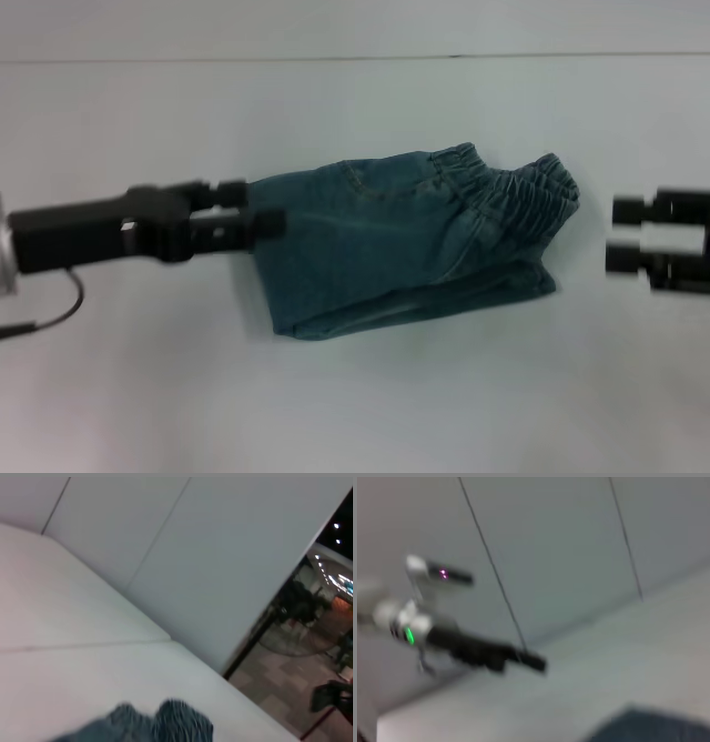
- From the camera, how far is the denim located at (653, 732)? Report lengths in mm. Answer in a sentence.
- The distance between the camera and the denim located at (653, 732) comes out to 464 mm.
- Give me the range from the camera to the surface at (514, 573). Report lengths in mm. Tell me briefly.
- The surface at (514, 573) is at a depth of 907 mm.
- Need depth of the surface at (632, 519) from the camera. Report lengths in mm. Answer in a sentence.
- In camera coordinates, the surface at (632, 519) has a depth of 1005 mm.
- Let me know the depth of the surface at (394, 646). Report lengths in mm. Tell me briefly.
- The surface at (394, 646) sits 840 mm from the camera.
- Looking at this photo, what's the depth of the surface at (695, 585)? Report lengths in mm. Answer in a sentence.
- From the lens, the surface at (695, 585) is about 979 mm away.
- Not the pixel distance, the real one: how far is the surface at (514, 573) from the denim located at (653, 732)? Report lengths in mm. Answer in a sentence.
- As the crow flies, the surface at (514, 573) to the denim located at (653, 732) is 547 mm.
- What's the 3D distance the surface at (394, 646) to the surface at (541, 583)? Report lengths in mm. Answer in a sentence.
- A straight line from the surface at (394, 646) to the surface at (541, 583) would be 384 mm long.
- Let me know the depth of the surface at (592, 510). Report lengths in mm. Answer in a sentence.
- The camera sees the surface at (592, 510) at a depth of 957 mm.
